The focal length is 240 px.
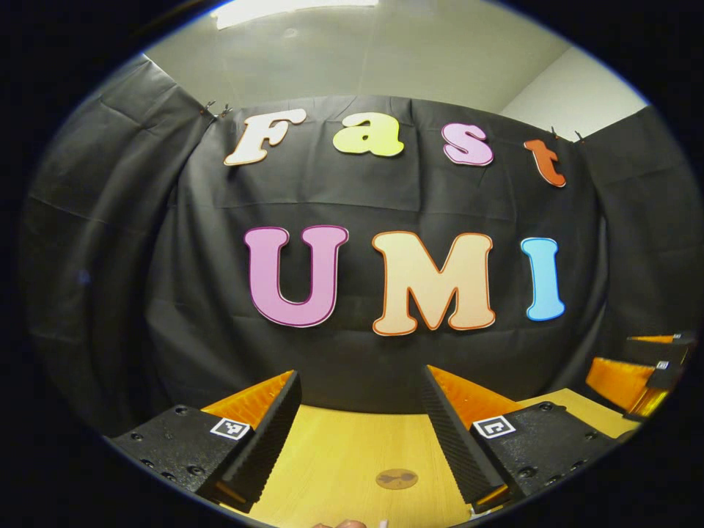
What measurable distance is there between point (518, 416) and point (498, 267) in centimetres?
62.0

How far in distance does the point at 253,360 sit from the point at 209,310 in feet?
0.721

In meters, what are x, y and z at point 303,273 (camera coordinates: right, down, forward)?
(-0.129, 0.030, 0.618)

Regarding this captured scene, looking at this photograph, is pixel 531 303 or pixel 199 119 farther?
pixel 199 119

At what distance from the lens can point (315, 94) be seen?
1.003 m

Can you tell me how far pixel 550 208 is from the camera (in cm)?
56.5

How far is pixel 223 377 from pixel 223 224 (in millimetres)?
560

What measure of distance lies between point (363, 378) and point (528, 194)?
0.849 meters

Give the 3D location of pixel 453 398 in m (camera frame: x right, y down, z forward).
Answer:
(0.054, 0.082, 0.098)

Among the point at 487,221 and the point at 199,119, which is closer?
the point at 487,221

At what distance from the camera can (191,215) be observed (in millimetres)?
663

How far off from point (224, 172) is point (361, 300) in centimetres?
71.1

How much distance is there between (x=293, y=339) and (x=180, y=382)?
0.489 meters

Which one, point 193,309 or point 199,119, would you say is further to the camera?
point 199,119

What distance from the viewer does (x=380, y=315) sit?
58.8 centimetres

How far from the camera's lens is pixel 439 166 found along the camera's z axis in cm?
67.4

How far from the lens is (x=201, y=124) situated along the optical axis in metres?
0.734

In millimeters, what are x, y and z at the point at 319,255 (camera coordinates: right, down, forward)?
(-85, -25, 604)

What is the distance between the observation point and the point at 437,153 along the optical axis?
68.5 centimetres

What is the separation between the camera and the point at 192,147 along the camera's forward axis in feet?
2.368

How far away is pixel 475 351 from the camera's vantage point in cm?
55.2
